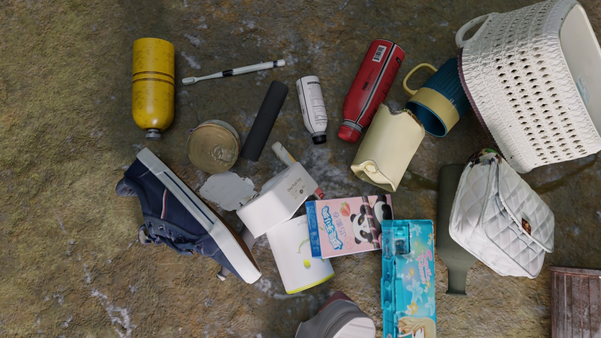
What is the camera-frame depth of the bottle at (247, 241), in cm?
71.7
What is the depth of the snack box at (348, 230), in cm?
68.1
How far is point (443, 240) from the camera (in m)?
0.656
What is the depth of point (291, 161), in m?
0.720
